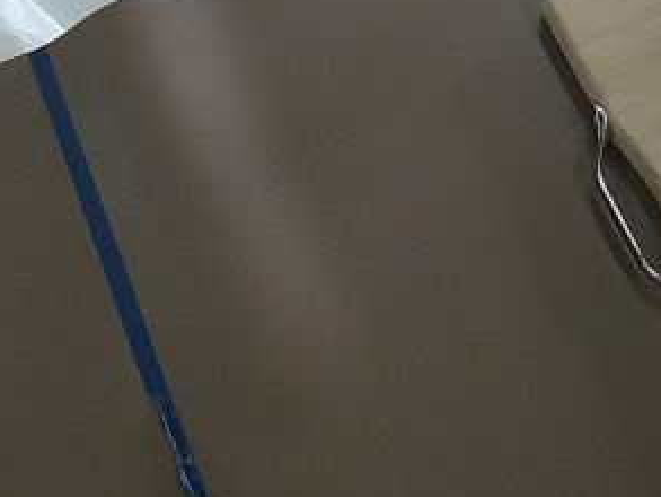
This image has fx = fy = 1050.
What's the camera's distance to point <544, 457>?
The camera is 44.7 centimeters from point <544, 457>.

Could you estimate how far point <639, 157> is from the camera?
It's about 47.7 centimeters away.

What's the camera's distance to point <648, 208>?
Depth: 47.8 centimeters.

